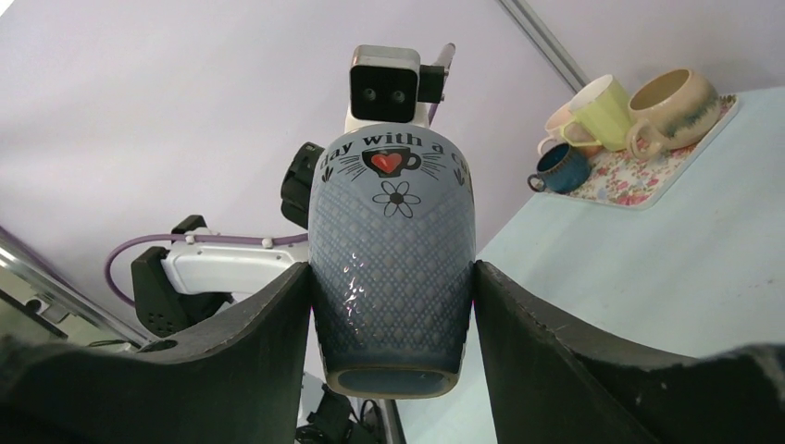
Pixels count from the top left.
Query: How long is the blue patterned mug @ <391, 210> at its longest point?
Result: 9 cm
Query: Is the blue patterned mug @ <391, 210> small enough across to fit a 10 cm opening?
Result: yes
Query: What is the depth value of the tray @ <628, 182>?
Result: 61 cm
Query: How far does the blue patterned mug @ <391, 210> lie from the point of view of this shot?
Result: 13 cm
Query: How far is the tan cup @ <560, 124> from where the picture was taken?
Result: 71 cm
